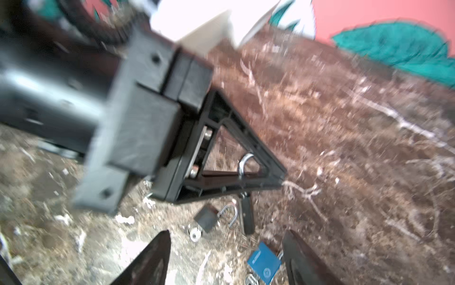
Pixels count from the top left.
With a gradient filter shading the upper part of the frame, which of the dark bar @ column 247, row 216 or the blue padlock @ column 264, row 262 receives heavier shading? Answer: The dark bar
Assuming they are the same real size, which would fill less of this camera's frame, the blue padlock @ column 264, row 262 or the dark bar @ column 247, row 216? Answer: The blue padlock
